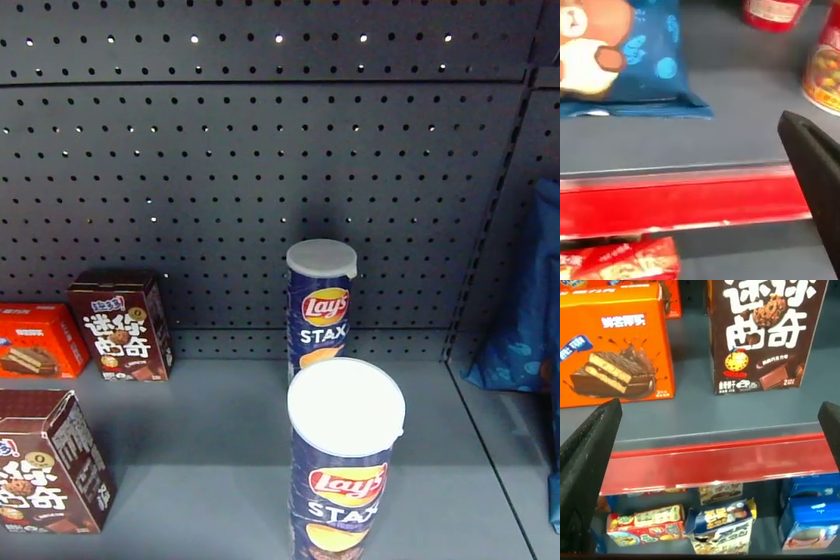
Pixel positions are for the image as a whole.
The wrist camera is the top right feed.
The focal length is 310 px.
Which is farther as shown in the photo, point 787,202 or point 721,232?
point 721,232

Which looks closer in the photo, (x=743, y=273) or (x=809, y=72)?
(x=809, y=72)

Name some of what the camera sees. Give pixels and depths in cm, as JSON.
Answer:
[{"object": "red pack", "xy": [600, 266], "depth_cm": 47.6}, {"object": "bear-print bag", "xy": [576, 38], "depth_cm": 21.5}]

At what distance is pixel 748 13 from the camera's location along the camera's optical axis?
0.42 meters

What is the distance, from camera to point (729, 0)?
46.8 cm

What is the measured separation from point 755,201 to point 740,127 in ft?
0.20

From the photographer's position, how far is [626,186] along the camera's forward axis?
8.75 inches

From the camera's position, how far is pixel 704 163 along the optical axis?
24.1 centimetres

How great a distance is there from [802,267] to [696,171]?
0.55 m

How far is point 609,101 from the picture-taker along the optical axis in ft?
0.85

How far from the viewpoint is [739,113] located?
0.29 metres

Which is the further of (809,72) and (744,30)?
(744,30)

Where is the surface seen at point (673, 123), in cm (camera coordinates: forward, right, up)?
(26.5, -2.4, 1.4)

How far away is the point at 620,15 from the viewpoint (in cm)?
22.3

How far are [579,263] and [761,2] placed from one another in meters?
0.46

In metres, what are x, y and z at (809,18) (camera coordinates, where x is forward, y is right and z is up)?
(0.463, 0.150, 0.171)

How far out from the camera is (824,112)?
315 millimetres

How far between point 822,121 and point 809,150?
0.21 m
